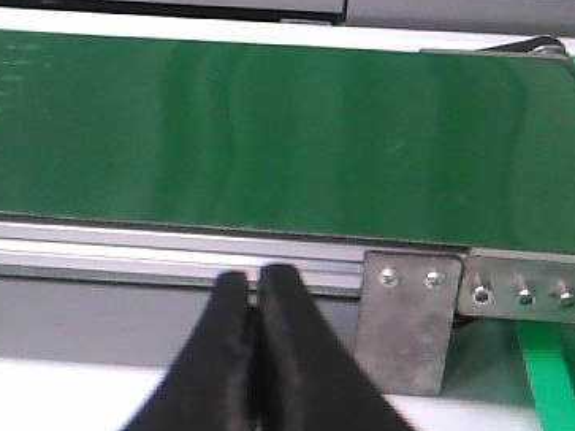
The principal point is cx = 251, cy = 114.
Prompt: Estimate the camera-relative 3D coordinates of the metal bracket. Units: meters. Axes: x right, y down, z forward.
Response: 0.055, 0.061, 0.274

